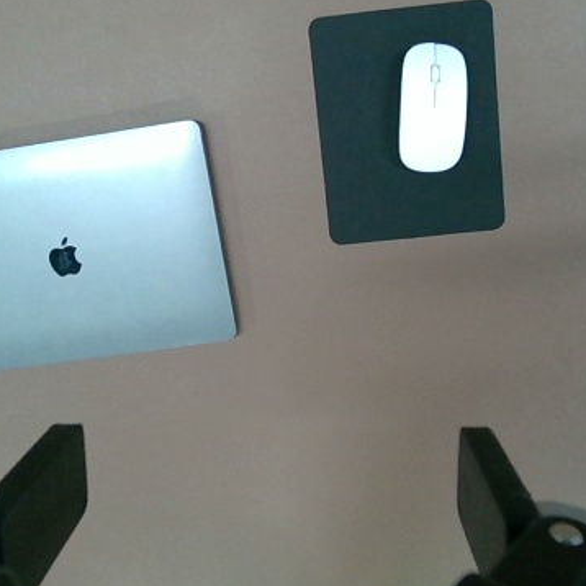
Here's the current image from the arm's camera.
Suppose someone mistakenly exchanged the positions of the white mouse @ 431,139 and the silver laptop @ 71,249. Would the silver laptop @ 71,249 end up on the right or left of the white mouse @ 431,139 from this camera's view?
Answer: Right
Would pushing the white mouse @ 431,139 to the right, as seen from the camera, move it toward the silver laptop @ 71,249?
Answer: No
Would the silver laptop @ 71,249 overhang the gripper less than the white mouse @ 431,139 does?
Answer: No
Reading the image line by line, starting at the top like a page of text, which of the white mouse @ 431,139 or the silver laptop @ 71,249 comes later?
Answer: The silver laptop
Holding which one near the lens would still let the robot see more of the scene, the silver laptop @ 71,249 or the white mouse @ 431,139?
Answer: The white mouse
